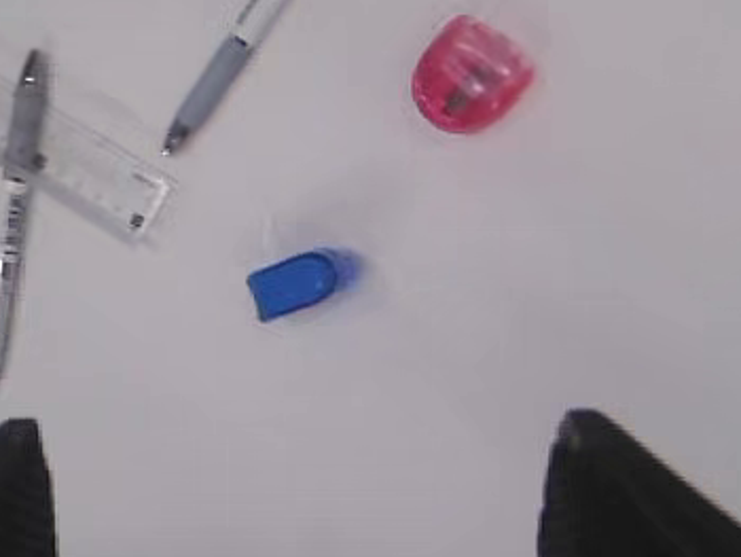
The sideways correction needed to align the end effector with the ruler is 7.7cm to the left.
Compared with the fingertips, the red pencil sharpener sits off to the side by 7.2cm to the right.
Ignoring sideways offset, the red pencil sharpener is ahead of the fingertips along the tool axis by 26.7cm.
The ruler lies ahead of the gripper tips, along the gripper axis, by 30.7cm.
